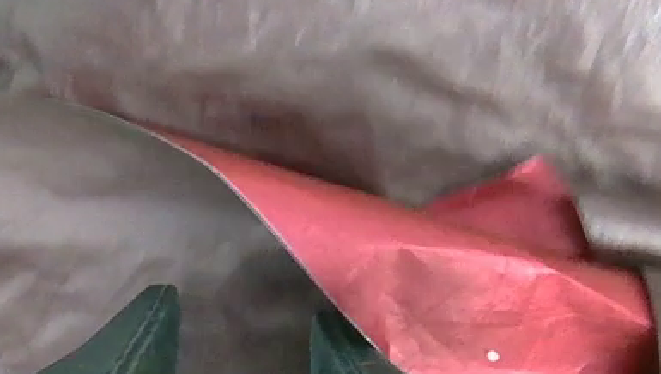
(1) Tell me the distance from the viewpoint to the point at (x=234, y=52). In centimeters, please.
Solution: The depth of the point at (x=234, y=52) is 17.6 centimeters.
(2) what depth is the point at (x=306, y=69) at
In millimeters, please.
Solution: Seen from the camera, the point at (x=306, y=69) lies at a depth of 173 millimeters.
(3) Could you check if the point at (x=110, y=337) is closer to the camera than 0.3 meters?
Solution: yes
